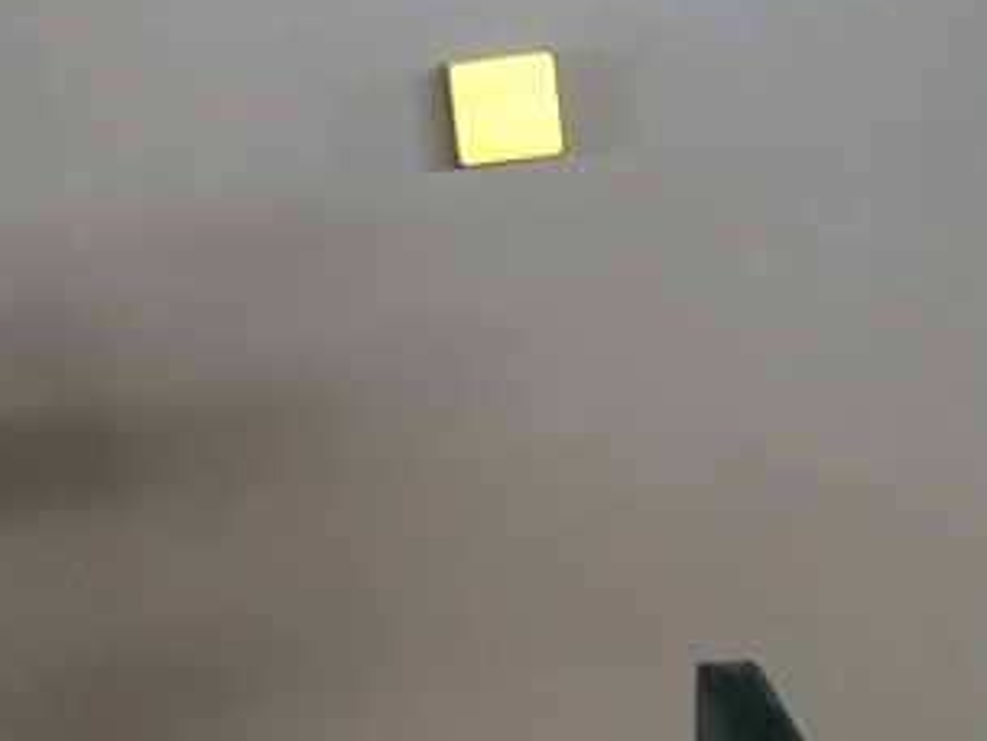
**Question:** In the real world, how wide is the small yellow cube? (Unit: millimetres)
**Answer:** 50mm

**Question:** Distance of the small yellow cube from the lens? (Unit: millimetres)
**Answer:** 630mm

